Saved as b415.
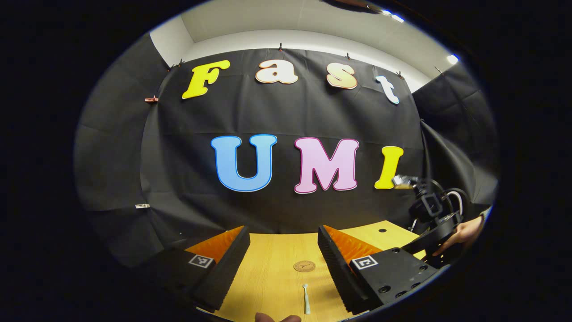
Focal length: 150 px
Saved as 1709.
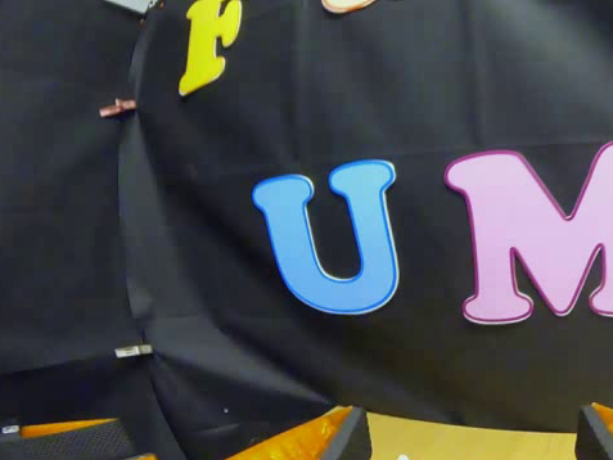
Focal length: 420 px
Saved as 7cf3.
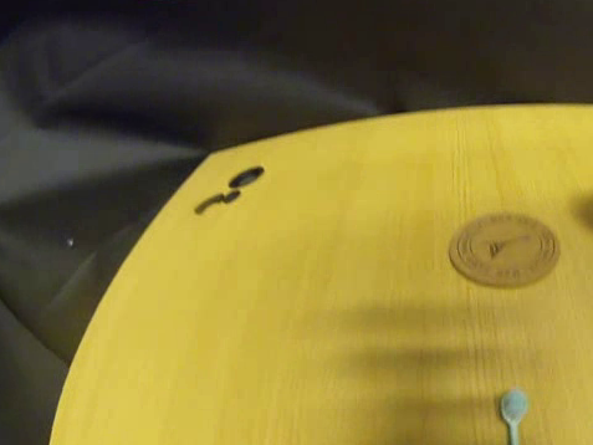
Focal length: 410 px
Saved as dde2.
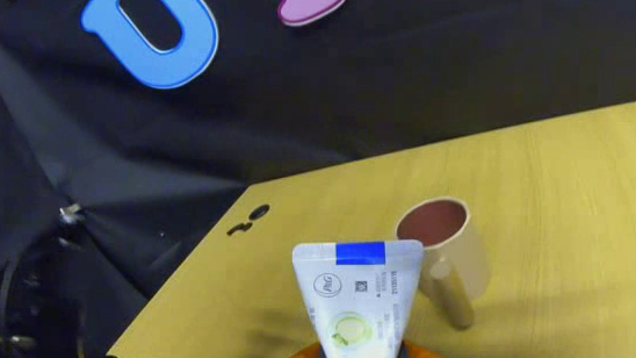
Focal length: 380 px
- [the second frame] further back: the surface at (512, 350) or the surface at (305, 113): the surface at (305, 113)
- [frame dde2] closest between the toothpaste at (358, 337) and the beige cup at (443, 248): the toothpaste
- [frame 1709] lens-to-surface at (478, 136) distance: 59.3 centimeters
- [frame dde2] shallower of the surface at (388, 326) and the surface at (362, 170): the surface at (388, 326)
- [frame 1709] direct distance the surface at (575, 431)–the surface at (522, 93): 73.1 centimeters
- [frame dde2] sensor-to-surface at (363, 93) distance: 61.6 centimeters
